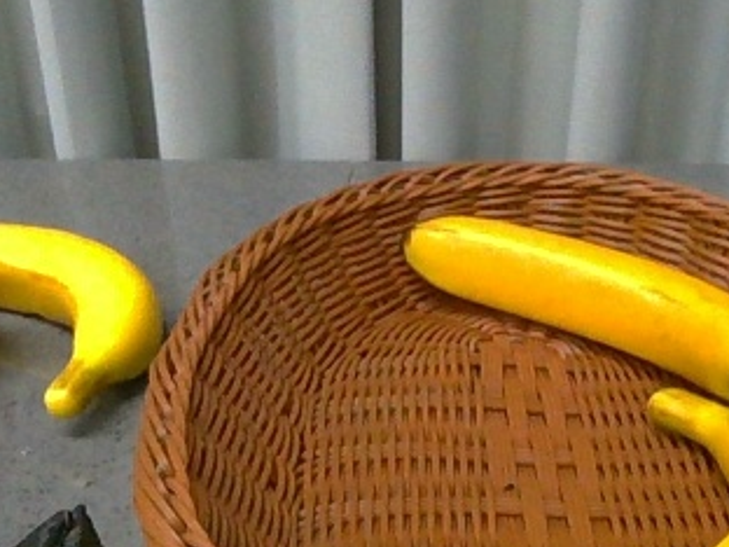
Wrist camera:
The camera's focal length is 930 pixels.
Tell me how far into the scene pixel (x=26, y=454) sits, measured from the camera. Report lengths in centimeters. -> Pixel (x=26, y=454) sits about 36.6 cm away.
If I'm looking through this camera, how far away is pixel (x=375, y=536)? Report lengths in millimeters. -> It's roughly 306 mm from the lens.
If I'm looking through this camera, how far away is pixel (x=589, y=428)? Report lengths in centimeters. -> Looks like 35.7 cm.
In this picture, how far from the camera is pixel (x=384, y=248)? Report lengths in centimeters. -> 43.4 cm, roughly.
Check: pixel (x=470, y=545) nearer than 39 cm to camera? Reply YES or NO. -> YES
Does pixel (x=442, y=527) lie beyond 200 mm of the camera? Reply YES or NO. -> YES
